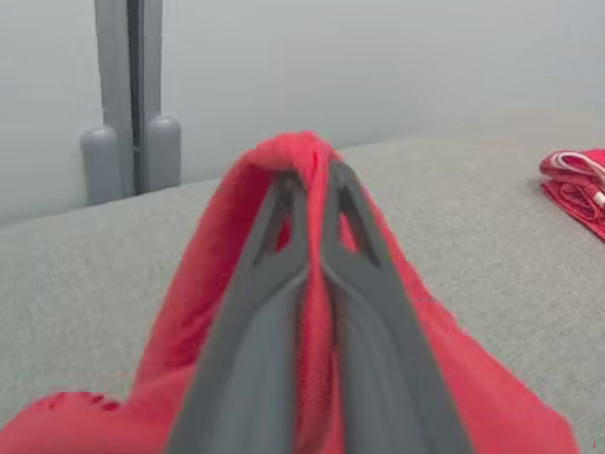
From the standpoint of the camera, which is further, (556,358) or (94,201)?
(94,201)

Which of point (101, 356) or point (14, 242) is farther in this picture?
point (14, 242)

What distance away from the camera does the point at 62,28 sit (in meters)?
0.54

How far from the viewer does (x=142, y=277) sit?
359 millimetres

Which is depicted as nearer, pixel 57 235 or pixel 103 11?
pixel 57 235

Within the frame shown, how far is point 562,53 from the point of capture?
35.43 inches

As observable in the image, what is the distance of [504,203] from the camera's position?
0.44 meters

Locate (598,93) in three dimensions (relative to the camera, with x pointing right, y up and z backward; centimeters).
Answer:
(55.7, 25.0, -102.2)

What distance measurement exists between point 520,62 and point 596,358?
0.66m

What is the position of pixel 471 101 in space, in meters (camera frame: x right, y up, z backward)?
(0.269, 0.199, -0.879)

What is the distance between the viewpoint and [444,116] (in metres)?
0.87

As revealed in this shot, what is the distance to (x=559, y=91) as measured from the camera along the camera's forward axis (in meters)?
0.97

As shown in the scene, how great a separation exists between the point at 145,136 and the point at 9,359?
390 mm

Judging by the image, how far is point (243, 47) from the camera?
641 mm

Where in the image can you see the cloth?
[471,427]

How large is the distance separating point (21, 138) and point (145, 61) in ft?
0.48

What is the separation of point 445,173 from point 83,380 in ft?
1.01

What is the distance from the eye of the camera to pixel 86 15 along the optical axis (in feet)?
1.76
